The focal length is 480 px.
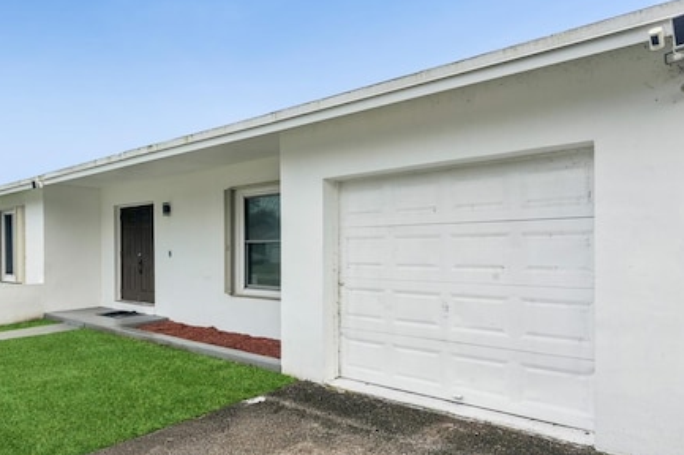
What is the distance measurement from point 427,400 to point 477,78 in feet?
9.81

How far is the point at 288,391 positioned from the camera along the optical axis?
5123 millimetres

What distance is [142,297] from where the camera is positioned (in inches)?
376

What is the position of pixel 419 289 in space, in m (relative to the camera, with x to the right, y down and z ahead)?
(0.76, 0.64, 4.91)

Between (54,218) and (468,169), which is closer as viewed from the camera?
(468,169)

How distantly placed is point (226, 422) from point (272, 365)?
1.68m

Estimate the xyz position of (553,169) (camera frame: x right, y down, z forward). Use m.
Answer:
(1.74, -0.47, 4.22)

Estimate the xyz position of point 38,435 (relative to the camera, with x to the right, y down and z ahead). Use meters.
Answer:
(-2.59, 1.77, 3.78)

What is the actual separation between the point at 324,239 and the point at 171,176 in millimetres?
4590

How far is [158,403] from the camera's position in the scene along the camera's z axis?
4.61 metres

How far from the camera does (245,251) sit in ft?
25.6

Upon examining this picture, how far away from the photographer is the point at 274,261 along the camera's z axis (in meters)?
7.49

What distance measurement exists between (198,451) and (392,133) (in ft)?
11.3

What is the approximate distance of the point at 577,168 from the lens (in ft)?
13.5

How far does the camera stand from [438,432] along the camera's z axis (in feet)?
13.3

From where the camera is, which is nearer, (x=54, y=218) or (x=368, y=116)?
(x=368, y=116)

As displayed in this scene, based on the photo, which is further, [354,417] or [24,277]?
[24,277]

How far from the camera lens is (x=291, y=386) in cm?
528

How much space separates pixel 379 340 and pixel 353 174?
1822 mm

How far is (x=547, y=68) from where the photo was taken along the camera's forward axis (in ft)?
13.5

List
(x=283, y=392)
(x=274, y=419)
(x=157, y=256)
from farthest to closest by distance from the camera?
(x=157, y=256) > (x=283, y=392) > (x=274, y=419)

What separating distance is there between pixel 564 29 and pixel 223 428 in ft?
13.6

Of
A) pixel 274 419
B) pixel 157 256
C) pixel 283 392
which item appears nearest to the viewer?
pixel 274 419
